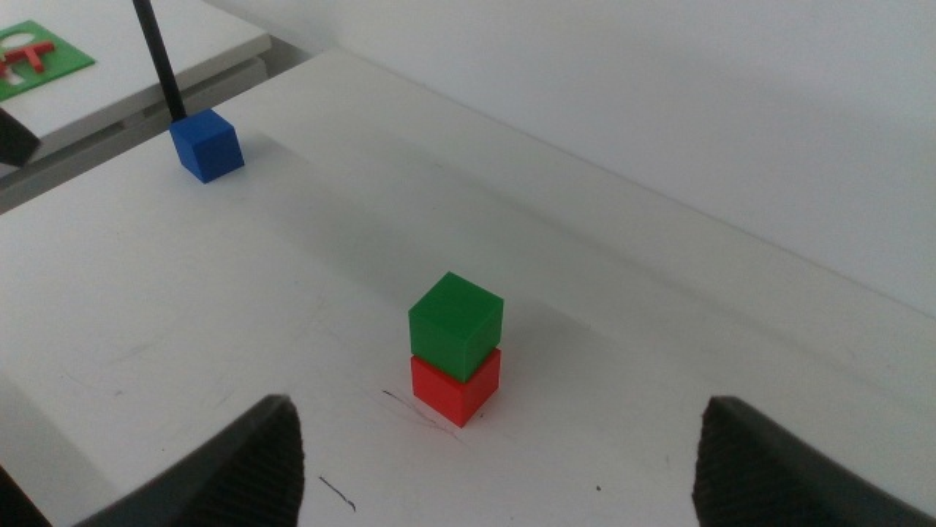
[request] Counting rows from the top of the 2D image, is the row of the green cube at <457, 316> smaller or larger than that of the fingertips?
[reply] The row number is smaller for the green cube at <457, 316>.
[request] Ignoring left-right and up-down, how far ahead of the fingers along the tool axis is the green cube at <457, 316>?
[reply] About 0.313 m.
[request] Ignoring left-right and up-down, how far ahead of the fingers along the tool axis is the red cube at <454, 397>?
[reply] About 0.328 m.
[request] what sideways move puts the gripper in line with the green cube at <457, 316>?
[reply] Estimate: 0.013 m to the left.
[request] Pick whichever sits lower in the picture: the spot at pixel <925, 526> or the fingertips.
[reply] In the picture, the spot at pixel <925, 526> appears lower than the fingertips.
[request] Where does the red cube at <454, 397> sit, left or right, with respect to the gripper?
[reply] Left, judging by the image.
